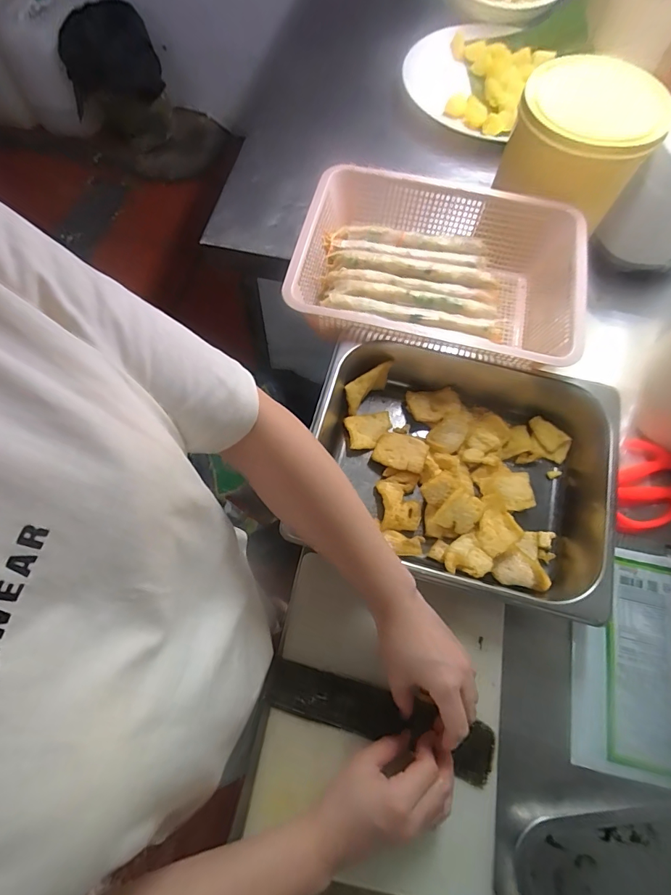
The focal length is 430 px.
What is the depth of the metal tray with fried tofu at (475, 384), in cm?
47.1
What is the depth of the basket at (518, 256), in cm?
56.6
